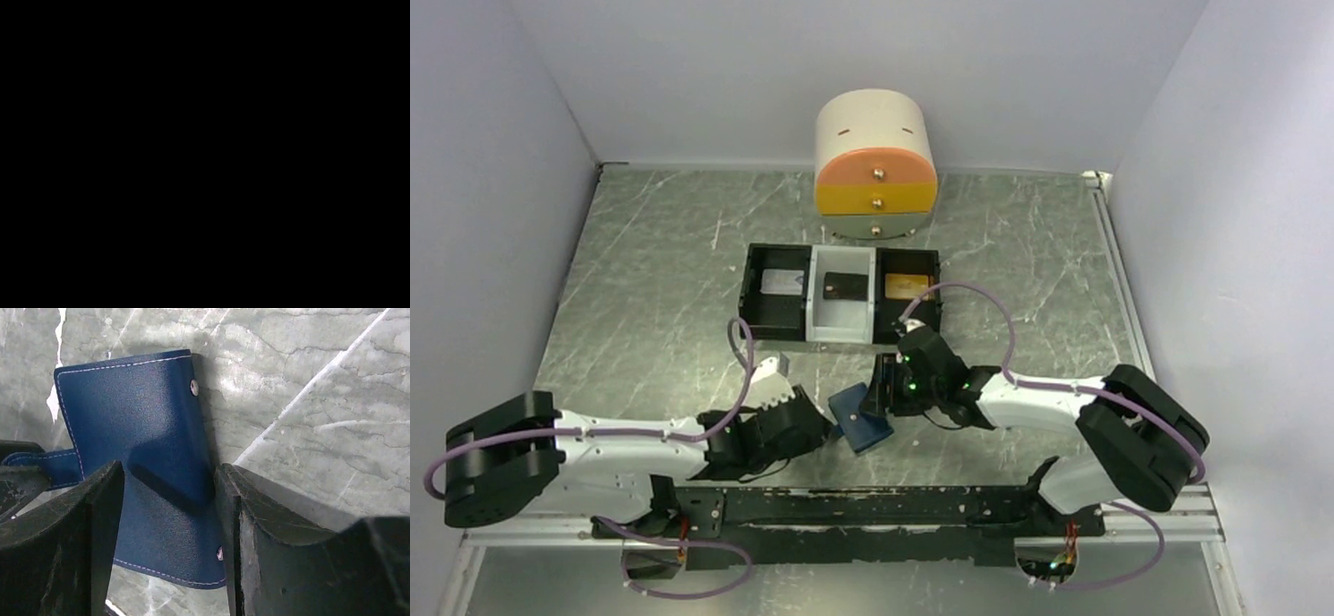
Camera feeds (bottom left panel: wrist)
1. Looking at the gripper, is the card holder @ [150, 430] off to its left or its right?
left
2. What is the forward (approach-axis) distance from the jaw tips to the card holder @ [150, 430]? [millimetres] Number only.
8
